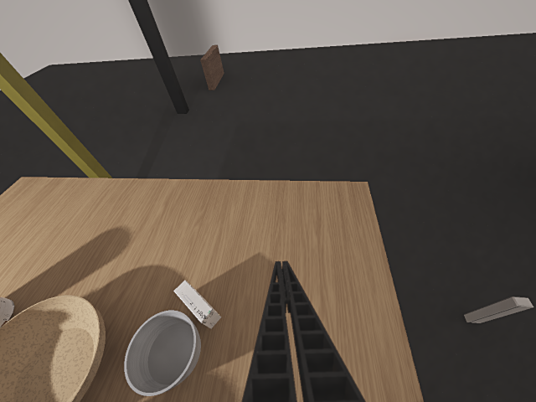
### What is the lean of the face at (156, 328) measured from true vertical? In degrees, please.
~12°

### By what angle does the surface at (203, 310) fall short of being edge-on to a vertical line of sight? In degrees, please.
~89°

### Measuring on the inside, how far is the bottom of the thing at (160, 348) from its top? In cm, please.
~4.6 cm

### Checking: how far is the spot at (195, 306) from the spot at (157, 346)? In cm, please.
~10.2 cm

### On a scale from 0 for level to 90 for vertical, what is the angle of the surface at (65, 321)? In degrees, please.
~33°

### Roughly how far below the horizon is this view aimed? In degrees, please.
~50°

